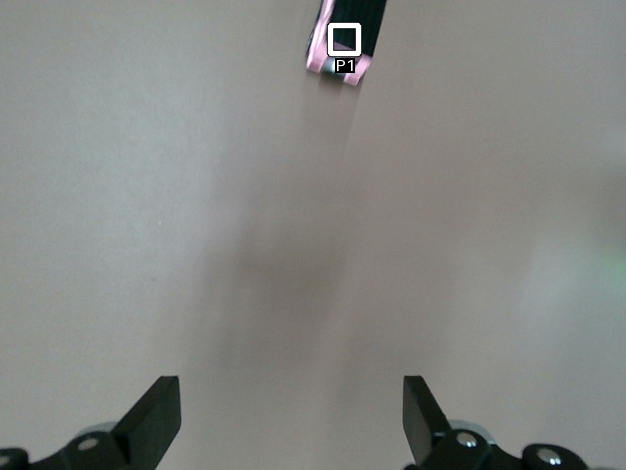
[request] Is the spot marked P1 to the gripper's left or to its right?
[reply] Right.
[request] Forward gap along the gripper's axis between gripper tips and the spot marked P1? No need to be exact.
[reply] 140 mm.
